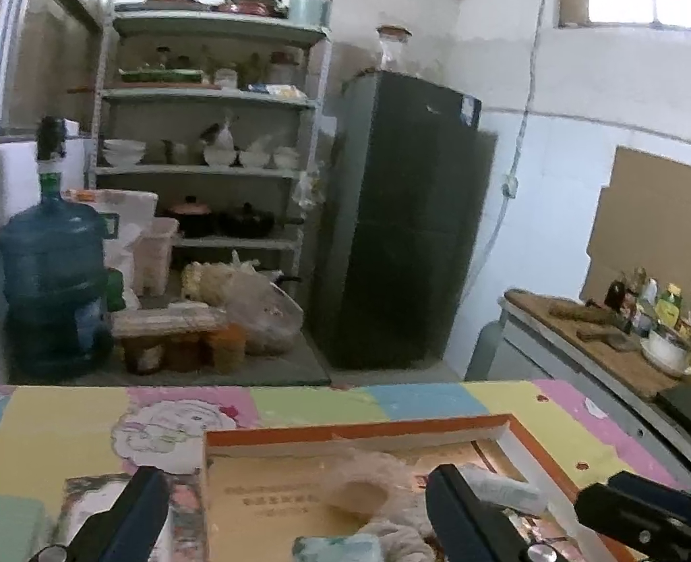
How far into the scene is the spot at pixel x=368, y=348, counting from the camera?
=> 7.0 feet
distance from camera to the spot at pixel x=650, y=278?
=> 4.0 feet
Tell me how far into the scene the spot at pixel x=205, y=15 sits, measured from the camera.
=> 4.9 feet
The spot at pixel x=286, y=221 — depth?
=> 6.7 feet
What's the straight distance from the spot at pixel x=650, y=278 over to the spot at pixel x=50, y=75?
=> 7.7 feet
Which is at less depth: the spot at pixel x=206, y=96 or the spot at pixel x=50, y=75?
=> the spot at pixel x=50, y=75
